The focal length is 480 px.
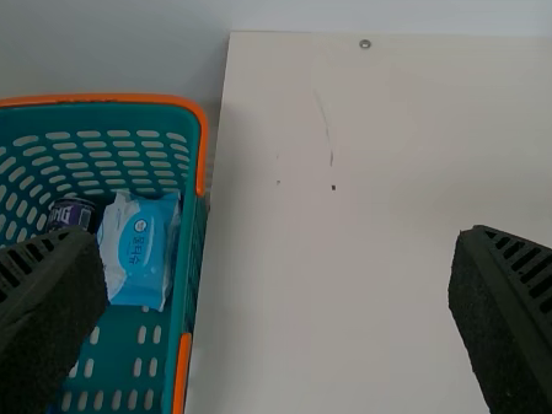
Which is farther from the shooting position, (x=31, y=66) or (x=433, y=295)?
(x=31, y=66)

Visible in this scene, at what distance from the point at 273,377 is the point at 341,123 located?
27.8 cm

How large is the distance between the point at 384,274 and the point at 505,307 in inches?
14.83

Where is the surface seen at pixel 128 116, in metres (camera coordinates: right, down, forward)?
(-0.157, -0.097, 0.522)

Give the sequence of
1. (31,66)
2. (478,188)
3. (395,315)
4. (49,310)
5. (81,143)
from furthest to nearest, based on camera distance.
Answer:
(31,66)
(81,143)
(478,188)
(395,315)
(49,310)

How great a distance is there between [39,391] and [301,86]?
0.506 m

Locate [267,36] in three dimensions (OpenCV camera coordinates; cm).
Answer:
(-1.0, -21.4, 59.8)

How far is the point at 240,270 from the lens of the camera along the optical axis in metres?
0.464

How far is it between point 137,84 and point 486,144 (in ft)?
1.577

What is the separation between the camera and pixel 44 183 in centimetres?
60.2

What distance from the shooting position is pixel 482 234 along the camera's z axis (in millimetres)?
105

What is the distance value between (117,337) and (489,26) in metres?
0.587

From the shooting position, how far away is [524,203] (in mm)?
477

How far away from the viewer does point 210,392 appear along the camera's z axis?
417 millimetres

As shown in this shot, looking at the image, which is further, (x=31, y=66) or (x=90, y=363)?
(x=31, y=66)

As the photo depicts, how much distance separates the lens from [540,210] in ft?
1.549

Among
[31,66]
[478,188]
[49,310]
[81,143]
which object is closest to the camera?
[49,310]

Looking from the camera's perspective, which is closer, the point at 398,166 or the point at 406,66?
the point at 398,166

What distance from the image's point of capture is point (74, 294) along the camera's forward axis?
0.104 metres

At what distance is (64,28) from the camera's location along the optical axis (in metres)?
0.614

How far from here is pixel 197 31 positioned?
1.988 feet

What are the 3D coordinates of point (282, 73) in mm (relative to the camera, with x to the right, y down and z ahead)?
(8, -160, 570)

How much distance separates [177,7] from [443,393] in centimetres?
50.6
